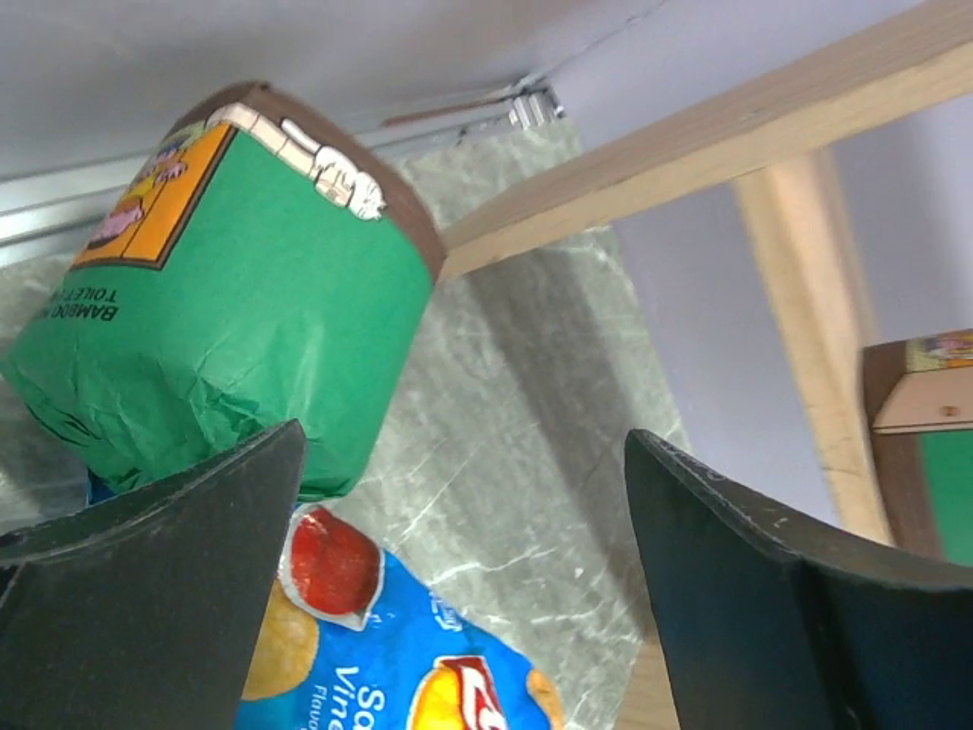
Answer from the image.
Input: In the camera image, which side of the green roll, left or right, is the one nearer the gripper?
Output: Right.
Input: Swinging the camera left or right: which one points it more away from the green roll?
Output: Right.
